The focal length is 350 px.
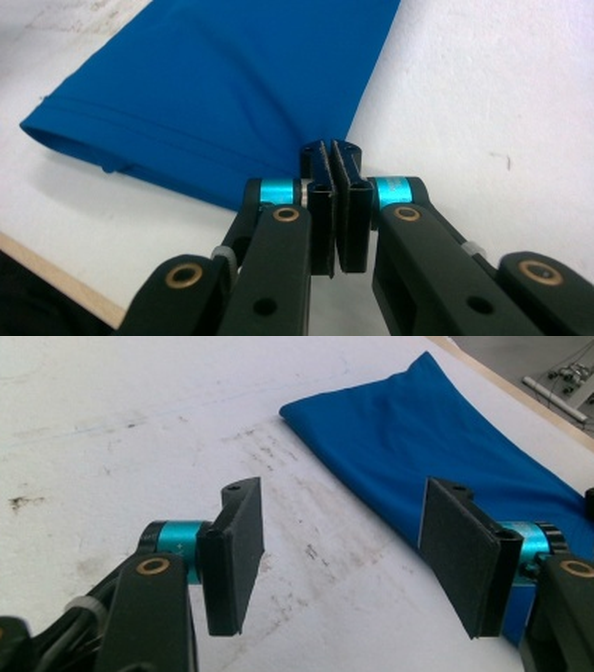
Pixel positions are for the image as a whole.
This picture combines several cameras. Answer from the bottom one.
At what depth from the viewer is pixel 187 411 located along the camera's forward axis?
0.243 metres

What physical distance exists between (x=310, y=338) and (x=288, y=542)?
0.270 metres

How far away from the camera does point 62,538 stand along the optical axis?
16.4 cm

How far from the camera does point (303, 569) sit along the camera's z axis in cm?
18.4

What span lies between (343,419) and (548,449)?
0.246 metres

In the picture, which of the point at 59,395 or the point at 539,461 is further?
the point at 539,461

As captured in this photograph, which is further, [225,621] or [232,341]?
[232,341]

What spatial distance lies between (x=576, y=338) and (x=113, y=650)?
4755mm

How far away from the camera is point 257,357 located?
0.316 meters

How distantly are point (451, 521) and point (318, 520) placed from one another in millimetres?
123

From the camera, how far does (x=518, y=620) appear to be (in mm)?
186

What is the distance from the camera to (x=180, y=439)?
22.3cm

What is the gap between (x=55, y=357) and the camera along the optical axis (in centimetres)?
24.6

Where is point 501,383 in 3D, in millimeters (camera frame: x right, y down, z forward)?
(275, -163, 447)

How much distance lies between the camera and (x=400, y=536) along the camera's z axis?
217mm

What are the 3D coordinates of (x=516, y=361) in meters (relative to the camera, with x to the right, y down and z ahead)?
(1.678, -1.080, 2.516)

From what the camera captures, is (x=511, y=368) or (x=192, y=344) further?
(x=511, y=368)
